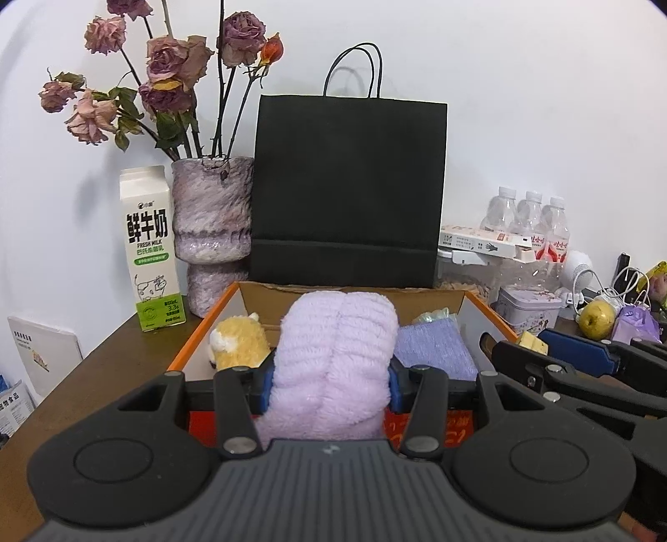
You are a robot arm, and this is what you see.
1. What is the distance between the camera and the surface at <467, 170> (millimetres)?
481
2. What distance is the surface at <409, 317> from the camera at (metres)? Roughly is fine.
0.43
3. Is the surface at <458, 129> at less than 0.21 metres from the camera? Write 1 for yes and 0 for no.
0
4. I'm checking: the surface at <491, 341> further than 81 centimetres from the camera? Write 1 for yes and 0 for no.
0
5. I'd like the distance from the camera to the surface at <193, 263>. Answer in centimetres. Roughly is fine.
41
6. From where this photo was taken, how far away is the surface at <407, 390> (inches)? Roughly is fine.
4
